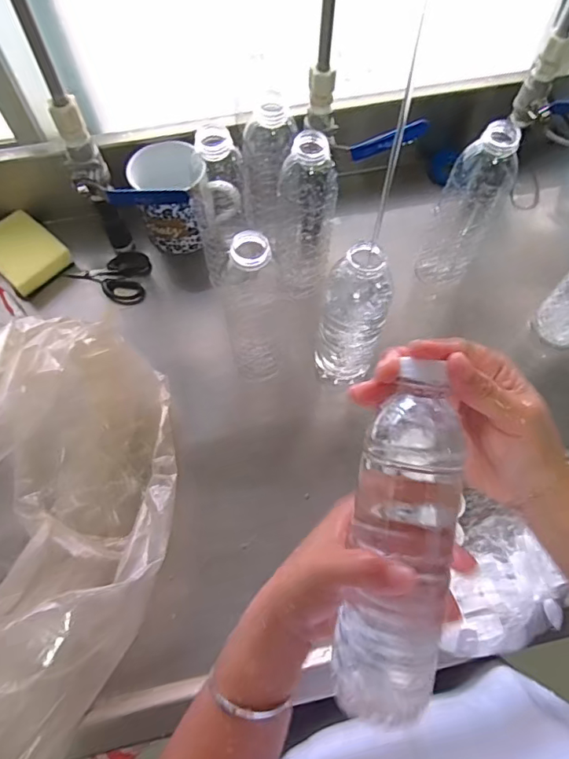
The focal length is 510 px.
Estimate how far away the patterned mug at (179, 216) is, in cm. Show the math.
Edges: (171, 140), (171, 254)
Real span ≈ 13.8 cm
Apparent span = 254 - 140 = 114 px
Distance = focal length · real span / apparent span = 510 · 13.8 / 114 = 61.7 cm
